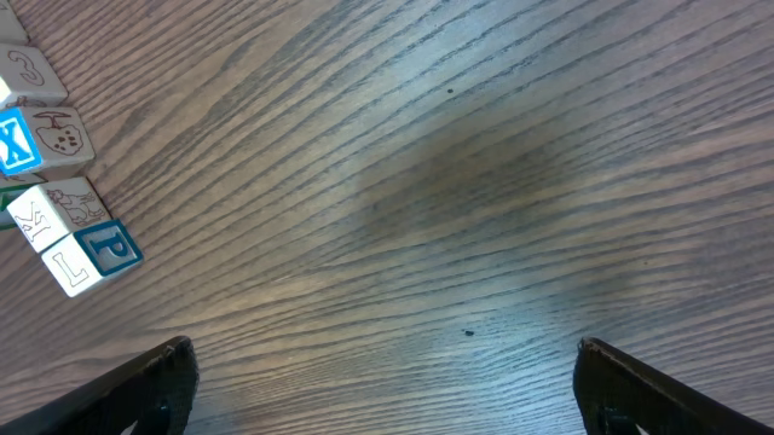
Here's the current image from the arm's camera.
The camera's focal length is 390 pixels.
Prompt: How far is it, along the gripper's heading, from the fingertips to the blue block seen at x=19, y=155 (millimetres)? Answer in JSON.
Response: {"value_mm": 123}

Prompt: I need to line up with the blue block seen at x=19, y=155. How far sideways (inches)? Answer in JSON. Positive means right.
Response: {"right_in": -7.5}

